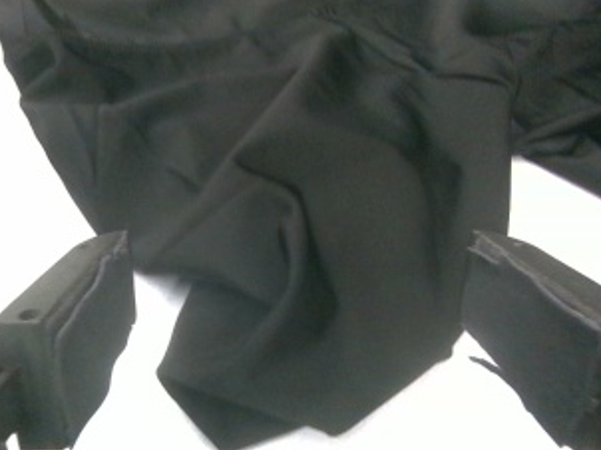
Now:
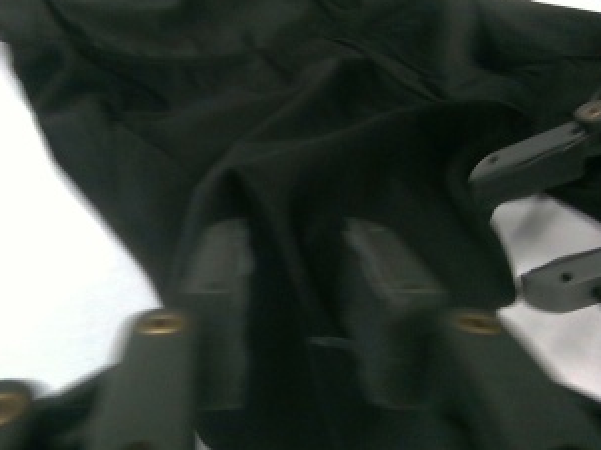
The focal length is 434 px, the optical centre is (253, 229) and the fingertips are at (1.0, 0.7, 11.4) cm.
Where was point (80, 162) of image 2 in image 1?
[68, 151]
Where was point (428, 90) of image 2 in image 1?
[419, 65]
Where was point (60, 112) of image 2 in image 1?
[46, 104]
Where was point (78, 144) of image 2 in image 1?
[65, 135]
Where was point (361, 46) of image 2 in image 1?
[348, 23]
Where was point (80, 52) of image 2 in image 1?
[67, 45]
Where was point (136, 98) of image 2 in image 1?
[122, 86]
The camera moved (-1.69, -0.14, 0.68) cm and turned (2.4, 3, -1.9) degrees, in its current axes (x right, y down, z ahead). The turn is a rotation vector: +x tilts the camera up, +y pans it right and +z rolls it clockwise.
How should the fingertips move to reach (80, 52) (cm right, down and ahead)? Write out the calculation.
In image 1: (67, 45)
Lens distortion: small
With the camera's turn undone = (67, 45) rotated by (-2.4, -3, 1.9) degrees = (49, 56)
Parallax in x = 49 − 80 = -31 px
Pixels from centre = 49 − 253 = -204 px
Depth = (focal length × move right − pixels from centre × move ahead) ÷ parallax = (434 × (-1.69) − (-204) × 0.68) ÷ (-31) = (-733.46 − (-138.72)) ÷ (-31) = -594.74 ÷ (-31) = 19.2 cm
Right of the camera = (x − centre x) × depth ÷ focal length = (80 − 253) × 19.2 ÷ 434 = -7.7 cm
Down from the camera = (y − centre y) × depth ÷ focal length = (52 − 229) × 19.2 ÷ 434 = -7.8 cm
Offset = (right, down, depth) − fingertips = (-7.7, -7.8, 19.2) − (1.0, 0.7, 11.4) = (-8.7, -8.5, 7.8) cm
If I closed now, would that point be between the fingertips? no
